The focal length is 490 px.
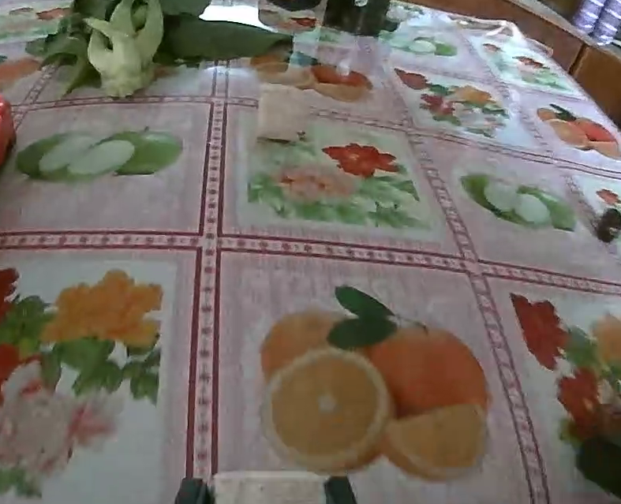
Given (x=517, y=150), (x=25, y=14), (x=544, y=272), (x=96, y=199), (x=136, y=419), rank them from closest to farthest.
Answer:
(x=136, y=419) < (x=96, y=199) < (x=544, y=272) < (x=517, y=150) < (x=25, y=14)

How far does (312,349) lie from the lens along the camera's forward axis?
17.2cm

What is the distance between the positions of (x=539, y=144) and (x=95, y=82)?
31.7 cm

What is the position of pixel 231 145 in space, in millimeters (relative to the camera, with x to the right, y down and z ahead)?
(-40, -57, 249)

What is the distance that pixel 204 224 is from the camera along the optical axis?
0.20m

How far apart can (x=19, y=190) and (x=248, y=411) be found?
0.15 meters

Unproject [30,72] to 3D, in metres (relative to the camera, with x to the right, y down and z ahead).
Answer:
(-0.190, -0.140, 0.289)

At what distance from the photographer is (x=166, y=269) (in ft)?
0.60

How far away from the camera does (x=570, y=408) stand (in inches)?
7.08

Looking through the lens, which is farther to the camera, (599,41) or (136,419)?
(599,41)

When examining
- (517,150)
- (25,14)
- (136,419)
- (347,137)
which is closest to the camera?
(136,419)

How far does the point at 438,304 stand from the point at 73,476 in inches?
6.14

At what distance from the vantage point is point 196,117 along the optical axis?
26.3cm

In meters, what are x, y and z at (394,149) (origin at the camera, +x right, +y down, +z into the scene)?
(0.050, -0.063, 0.285)

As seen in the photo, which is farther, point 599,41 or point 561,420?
point 599,41

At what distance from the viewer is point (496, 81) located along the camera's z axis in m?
0.42

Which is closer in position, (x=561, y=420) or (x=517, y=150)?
(x=561, y=420)

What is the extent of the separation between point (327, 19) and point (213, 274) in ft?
1.17

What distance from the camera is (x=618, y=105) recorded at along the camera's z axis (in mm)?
1271

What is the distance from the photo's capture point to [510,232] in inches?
10.00

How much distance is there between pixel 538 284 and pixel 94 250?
0.684 ft

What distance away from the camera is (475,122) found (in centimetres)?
34.3

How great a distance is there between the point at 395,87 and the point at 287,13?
0.17 m
